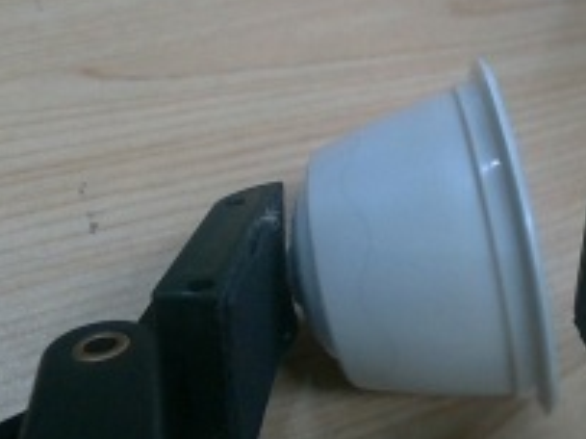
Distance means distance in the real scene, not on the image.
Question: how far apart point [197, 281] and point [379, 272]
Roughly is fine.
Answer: 2 centimetres

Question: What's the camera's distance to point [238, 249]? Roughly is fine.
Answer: 8 centimetres

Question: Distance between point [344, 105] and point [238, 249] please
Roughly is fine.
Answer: 7 centimetres

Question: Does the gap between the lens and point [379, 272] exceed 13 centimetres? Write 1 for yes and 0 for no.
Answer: 0

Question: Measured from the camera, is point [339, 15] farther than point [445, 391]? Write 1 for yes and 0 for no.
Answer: 1

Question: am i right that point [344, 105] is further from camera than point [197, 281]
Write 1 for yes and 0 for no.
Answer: 1

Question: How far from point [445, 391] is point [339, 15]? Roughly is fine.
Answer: 11 centimetres

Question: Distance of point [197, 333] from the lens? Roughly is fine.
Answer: 7 centimetres

